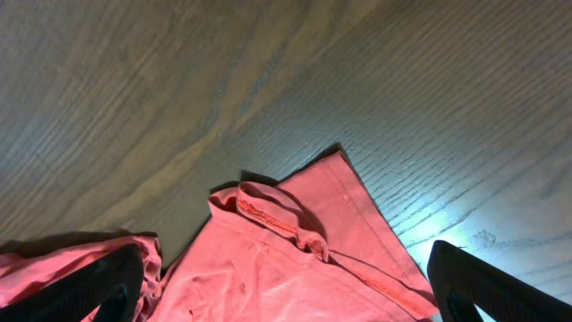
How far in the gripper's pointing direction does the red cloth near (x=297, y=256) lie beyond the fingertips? 120 mm
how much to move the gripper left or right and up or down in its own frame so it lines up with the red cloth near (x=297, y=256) 11 mm to the right / 107 mm down
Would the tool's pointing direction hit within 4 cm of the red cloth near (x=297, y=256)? no
